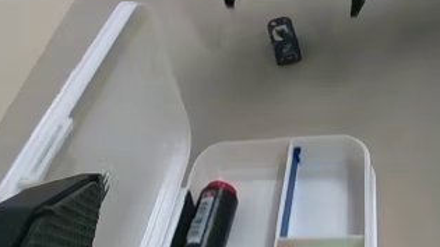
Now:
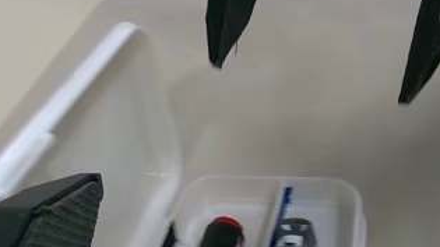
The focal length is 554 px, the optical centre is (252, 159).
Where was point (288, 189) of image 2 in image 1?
[297, 149]
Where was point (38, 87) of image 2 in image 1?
[38, 68]
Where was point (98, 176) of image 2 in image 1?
on the gripper
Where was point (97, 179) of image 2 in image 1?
on the gripper
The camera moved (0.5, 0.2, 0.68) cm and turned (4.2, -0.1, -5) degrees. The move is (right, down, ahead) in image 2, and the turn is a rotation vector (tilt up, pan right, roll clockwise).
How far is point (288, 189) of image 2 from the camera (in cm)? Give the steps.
In image 1: (297, 149)
Lens distortion: small
With the camera's turn undone = (297, 149) rotated by (-4.2, 0.1, 5) degrees = (297, 194)
Parallax in x = 297 - 288 = 9 px, too small to triangulate
Depth ≈ 26.7 cm
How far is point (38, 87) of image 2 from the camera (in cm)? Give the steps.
In image 1: (38, 68)
Lens distortion: small
With the camera's turn undone = (38, 68) rotated by (-4.2, 0.1, 5) degrees = (48, 91)
Parallax in x = 48 - 38 = 10 px
Pixels from centre = 48 - 252 = -204 px
Depth = (focal length × move right - pixels from centre × move ahead) / parallax = (554 × 0.5 - (-204) × 0.68) / 10 = (277 - (-138.72)) / 10 = 415.72 / 10 = 41.6 cm
